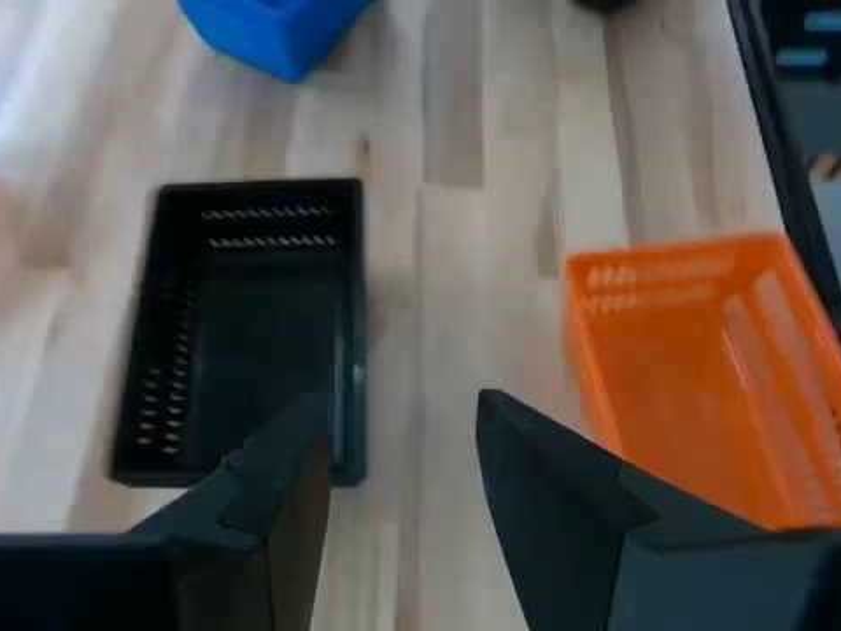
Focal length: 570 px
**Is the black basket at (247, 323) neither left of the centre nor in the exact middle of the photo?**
No.

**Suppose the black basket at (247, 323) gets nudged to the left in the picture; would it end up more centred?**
No.

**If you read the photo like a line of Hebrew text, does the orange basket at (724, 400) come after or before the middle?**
Before.

